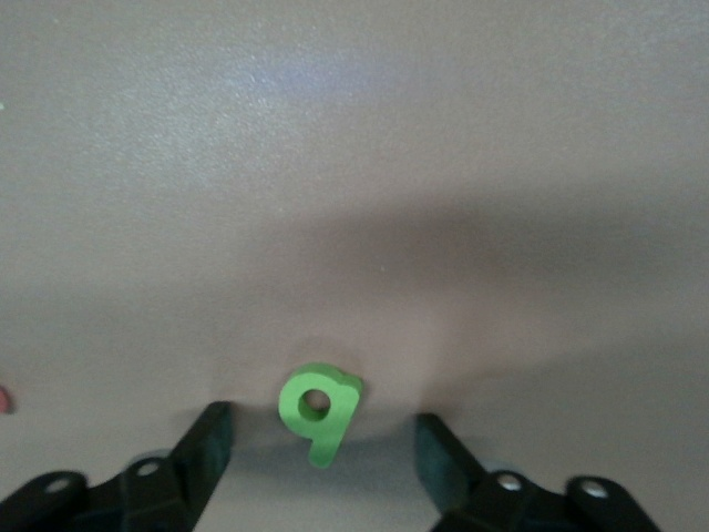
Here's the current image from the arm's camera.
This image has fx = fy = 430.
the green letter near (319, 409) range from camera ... 14.5 cm
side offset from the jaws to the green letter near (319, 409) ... left 0.2 cm
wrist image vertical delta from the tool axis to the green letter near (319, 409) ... up 1.4 cm
